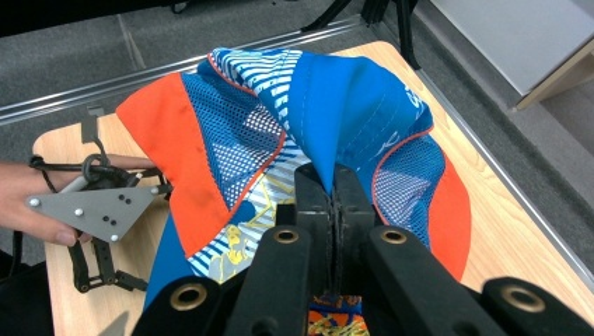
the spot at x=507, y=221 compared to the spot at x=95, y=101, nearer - The spot at x=507, y=221.
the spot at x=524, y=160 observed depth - 122.8 cm.
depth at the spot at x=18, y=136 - 109.0 cm.
